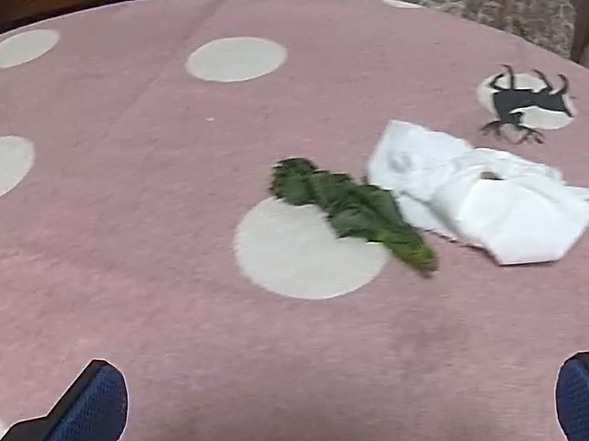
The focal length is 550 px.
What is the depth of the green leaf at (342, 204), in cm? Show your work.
Physical size ≈ 7.9 cm
Opposite edges: (271, 174), (424, 240)
Size in the image = √((424 - 271)² + (240 - 174)²) = 167 px
Depth = focal length × physical size / size in the image = 550 × 7.9 / 167 = 26.0 cm
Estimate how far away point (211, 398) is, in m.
0.184
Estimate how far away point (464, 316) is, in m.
0.217
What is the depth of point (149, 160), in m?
0.285
